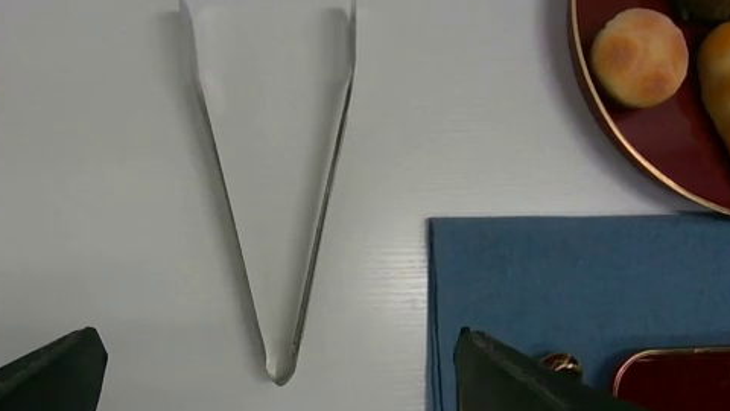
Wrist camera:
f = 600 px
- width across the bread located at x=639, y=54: 0.066 m.
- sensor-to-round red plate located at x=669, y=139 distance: 0.429 m.
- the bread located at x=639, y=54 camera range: 0.395 m.
